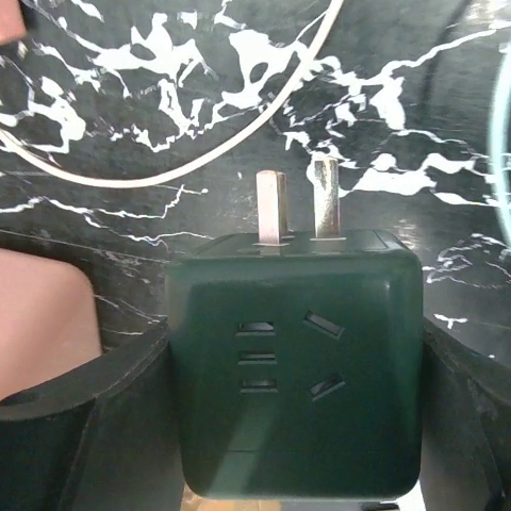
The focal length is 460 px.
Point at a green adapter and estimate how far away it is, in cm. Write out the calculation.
Position in the image: (296, 306)
Endpoints: (172, 329), (421, 329)
Span in pixels = 421 - 172 = 249 px
True span ≈ 5.5 cm
Depth = focal length × true span / span in pixels = 460 × 5.5 / 249 = 10.2 cm
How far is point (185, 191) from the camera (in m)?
0.200
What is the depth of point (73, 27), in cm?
16.4
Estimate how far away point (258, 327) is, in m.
0.100
